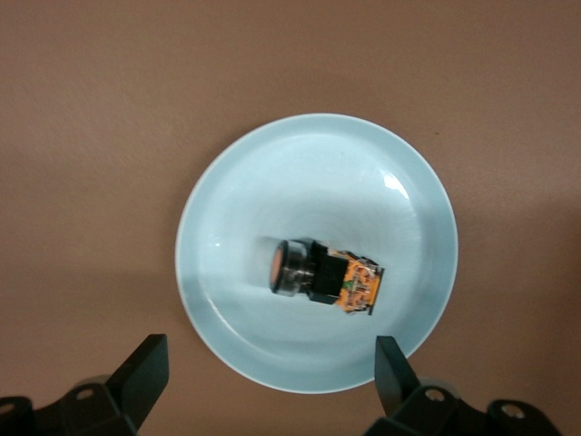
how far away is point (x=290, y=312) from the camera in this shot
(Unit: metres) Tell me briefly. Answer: In camera coordinates, point (x=290, y=312) has a depth of 0.247 m.
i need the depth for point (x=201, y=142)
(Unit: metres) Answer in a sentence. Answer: From where the picture was taken, point (x=201, y=142) is about 0.229 m away.
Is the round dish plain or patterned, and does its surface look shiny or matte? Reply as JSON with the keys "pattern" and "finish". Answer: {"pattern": "plain", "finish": "shiny"}
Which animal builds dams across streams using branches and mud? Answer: Beavers build dams across streams using branches and mud.
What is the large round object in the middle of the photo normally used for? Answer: It is normally used for serving or holding food.
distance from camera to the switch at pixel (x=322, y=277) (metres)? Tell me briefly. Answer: The depth of the switch at pixel (x=322, y=277) is 0.218 m.
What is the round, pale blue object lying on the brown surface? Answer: It is a plate.
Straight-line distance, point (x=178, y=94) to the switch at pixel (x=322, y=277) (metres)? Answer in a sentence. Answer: In the real scene, point (x=178, y=94) and the switch at pixel (x=322, y=277) are separated by 0.148 m, point to point.
